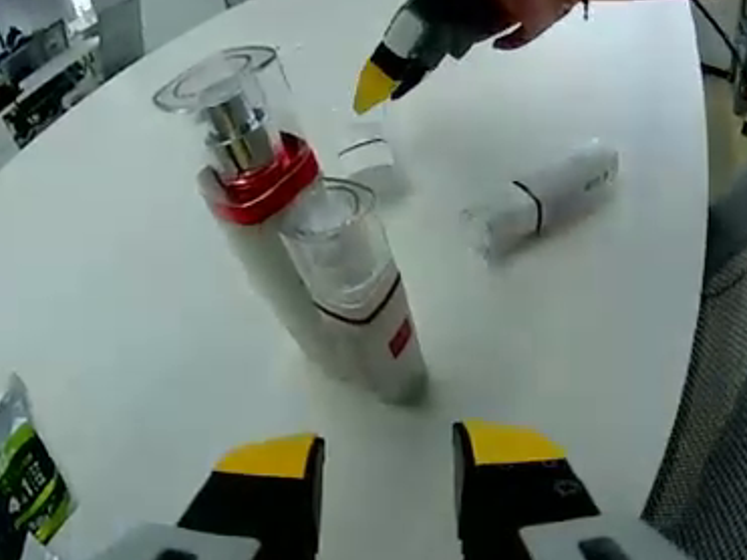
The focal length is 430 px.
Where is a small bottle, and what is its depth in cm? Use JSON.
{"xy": [333, 232], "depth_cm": 12.7}
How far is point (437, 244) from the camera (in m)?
0.277
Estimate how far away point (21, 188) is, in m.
0.562
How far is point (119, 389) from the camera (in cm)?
23.8
